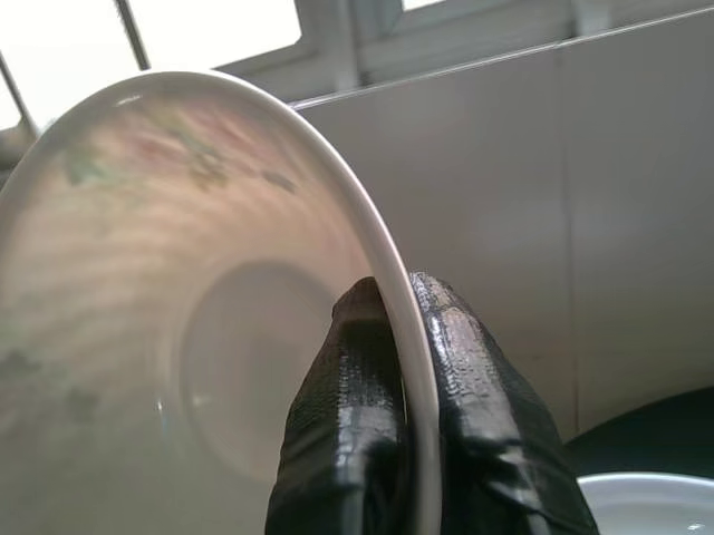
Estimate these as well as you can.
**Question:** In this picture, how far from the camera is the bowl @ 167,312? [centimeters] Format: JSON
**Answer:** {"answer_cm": 15.4}

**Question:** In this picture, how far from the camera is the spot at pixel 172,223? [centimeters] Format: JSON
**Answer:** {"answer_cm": 14.1}

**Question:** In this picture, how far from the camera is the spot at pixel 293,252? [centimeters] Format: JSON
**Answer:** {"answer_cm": 13.0}

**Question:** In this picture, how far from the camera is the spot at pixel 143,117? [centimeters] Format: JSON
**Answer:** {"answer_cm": 10.4}

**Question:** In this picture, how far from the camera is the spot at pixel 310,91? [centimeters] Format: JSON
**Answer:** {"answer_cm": 39.9}

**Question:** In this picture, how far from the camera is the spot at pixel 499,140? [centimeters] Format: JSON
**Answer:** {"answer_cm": 30.7}

